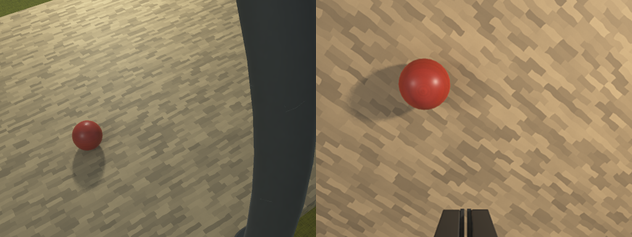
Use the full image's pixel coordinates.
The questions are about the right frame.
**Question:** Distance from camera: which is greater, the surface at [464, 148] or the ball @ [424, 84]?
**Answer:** surface at [464, 148]

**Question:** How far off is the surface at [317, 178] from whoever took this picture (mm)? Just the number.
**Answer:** 442

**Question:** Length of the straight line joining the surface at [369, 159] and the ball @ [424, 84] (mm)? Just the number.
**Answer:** 147

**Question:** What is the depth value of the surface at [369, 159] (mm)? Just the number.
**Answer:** 439

